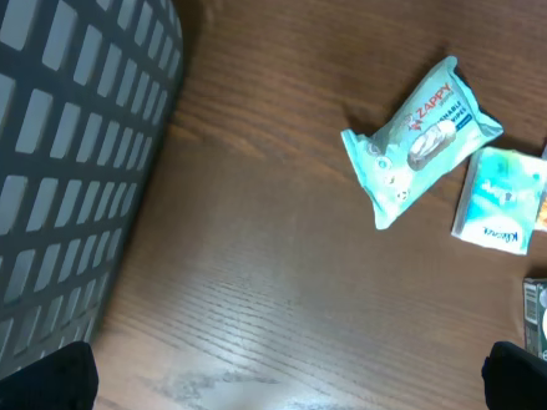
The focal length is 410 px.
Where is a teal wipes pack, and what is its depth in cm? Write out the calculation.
Position in the image: (439, 128)
Edges: (360, 182), (476, 100)
Apparent size = sqrt((476 - 360)^2 + (182 - 100)^2) = 142 px
Real size ≈ 10.4 cm
Depth = focal length * real size / apparent size = 410 * 10.4 / 142 = 30.0 cm
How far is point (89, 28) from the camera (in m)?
0.183
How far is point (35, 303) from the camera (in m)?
0.223
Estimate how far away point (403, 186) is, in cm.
30.5
